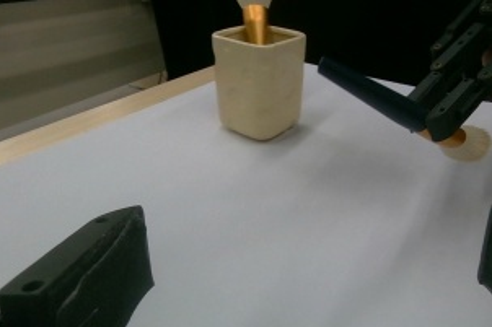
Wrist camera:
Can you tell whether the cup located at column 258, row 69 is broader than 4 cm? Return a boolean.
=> True
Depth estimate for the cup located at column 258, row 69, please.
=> 35.4 cm.
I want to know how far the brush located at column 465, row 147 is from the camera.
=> 25.9 cm.
